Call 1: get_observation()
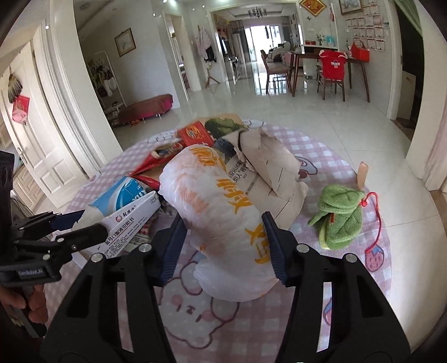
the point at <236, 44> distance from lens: 14 feet
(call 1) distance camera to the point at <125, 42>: 7 feet
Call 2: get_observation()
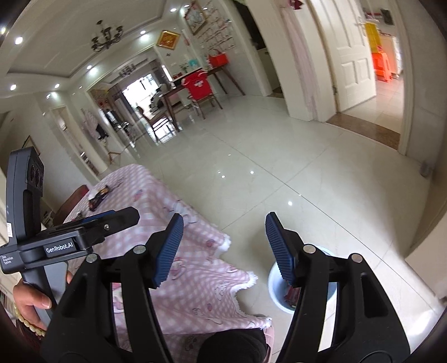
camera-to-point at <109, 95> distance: 13 feet
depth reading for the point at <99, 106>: 11 feet
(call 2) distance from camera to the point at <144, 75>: 14 feet
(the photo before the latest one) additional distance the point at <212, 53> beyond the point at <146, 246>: 11 feet
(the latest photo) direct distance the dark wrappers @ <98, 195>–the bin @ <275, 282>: 2 feet
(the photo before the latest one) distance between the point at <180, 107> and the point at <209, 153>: 10 feet
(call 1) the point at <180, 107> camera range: 10 feet
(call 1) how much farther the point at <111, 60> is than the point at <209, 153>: 7 feet
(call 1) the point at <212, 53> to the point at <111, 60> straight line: 8 feet
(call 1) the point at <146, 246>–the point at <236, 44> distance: 18 feet
